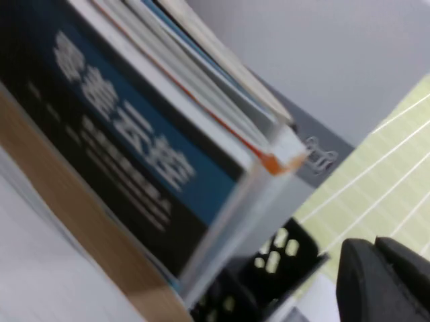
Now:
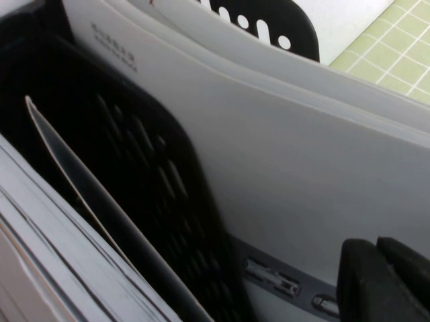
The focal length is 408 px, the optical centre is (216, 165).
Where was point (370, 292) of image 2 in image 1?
on the gripper
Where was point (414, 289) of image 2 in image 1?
on the gripper
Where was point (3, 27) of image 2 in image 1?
out of view
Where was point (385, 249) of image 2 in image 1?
on the gripper
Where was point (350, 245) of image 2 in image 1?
on the gripper
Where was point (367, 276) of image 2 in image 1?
on the gripper
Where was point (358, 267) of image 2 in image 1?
on the gripper
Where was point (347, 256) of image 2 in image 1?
on the gripper
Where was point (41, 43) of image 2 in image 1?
out of view
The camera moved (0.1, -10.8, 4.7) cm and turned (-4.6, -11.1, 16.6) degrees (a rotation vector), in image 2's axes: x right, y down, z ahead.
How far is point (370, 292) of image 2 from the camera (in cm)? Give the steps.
Same point in image 1: it moves with the camera, so can't triangulate
Estimated depth ≈ 8.6 cm
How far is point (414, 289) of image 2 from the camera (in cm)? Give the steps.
Same point in image 1: it moves with the camera, so can't triangulate
Estimated depth ≈ 9.1 cm
